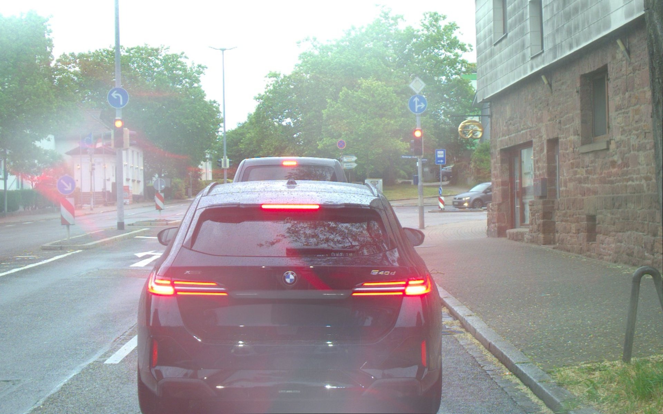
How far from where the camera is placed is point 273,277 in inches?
260

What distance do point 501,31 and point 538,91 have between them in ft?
9.79

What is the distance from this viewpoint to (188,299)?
261 inches

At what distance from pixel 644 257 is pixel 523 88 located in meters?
9.17

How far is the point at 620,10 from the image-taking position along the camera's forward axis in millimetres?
17569

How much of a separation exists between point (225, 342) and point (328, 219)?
0.89m

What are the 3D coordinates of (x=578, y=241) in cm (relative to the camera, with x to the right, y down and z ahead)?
(441, 68, 2095)

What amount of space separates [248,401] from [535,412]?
7.50 feet

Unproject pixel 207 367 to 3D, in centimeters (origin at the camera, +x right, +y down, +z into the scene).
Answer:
(-68, 92, 663)

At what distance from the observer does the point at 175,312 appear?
6.60 m

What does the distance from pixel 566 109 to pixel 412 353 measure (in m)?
15.9

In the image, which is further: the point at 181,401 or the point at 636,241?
the point at 636,241

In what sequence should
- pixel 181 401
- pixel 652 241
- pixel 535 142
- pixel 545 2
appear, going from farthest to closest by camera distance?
pixel 535 142, pixel 545 2, pixel 652 241, pixel 181 401

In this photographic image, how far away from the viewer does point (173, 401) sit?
662 cm

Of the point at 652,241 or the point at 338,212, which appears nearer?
the point at 338,212

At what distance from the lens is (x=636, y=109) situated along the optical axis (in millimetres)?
17703

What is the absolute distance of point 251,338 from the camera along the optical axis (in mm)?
6715

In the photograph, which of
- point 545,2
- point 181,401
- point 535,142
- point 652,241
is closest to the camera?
point 181,401

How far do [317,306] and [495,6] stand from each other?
71.8 ft

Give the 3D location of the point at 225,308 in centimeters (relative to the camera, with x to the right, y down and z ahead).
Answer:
(-58, 59, 661)

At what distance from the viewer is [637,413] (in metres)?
7.06

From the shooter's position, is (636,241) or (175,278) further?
(636,241)

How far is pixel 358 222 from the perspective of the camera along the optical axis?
22.1 feet
